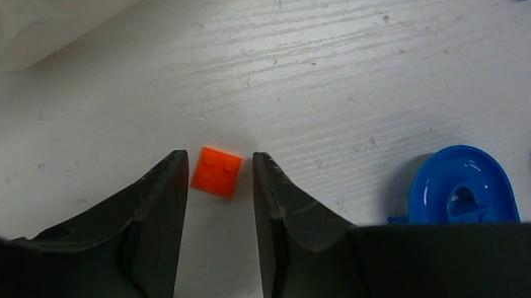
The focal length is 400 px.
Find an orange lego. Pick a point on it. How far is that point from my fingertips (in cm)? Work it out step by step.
Where the fingertips would meet: at (225, 160), depth ≈ 14.9 cm
Orange lego: at (217, 167), depth ≈ 15.4 cm
Ahead = object depth - fingertip depth = 15.4 - 14.9 = 0.5 cm
Right of the fingertips ≈ -0.4 cm
Down from the fingertips ≈ 0.3 cm
Straight-line distance = √(ahead² + right² + down²) = √(0.5² + (-0.4)² + 0.3²) = 0.7 cm
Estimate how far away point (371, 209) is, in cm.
15.8
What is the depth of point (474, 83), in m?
0.16
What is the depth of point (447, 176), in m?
0.15
